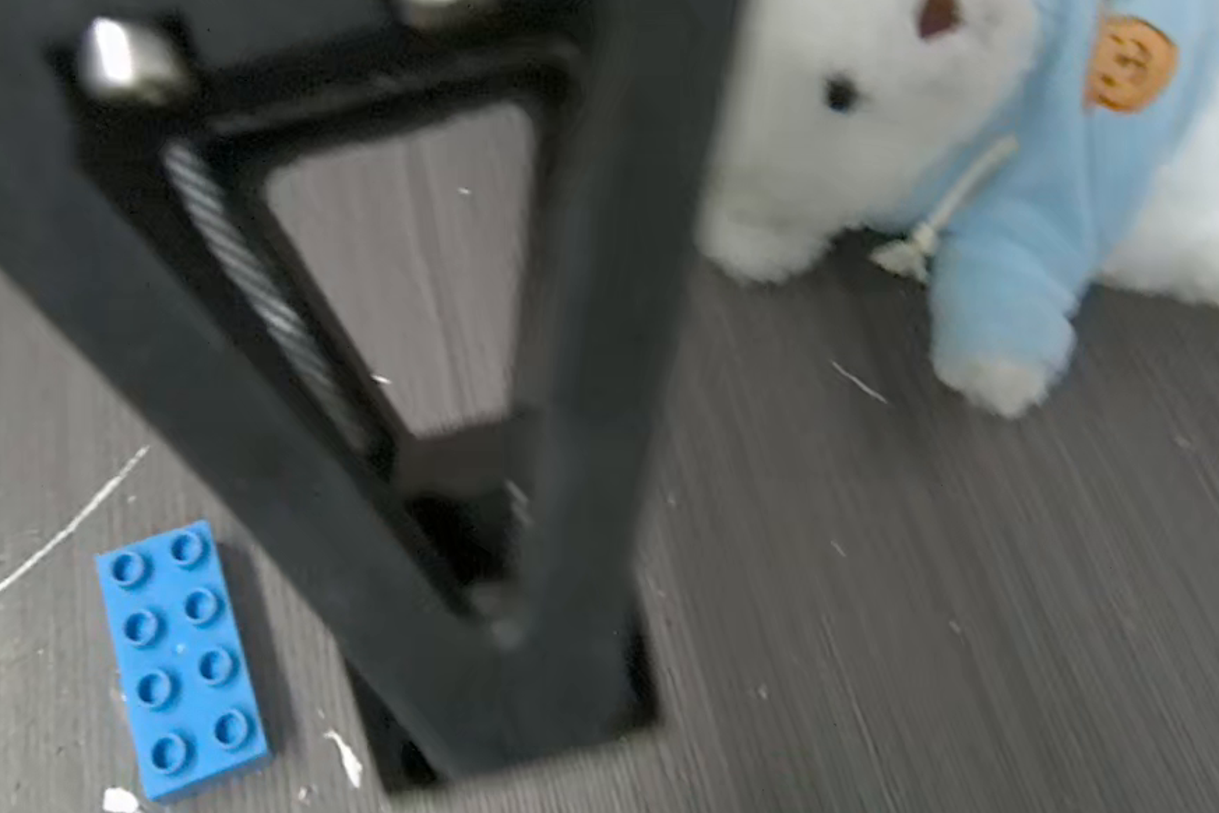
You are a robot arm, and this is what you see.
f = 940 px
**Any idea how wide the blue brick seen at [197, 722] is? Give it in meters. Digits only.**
0.032

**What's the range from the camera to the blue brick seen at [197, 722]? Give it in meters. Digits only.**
0.250

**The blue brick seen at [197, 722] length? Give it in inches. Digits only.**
2.6

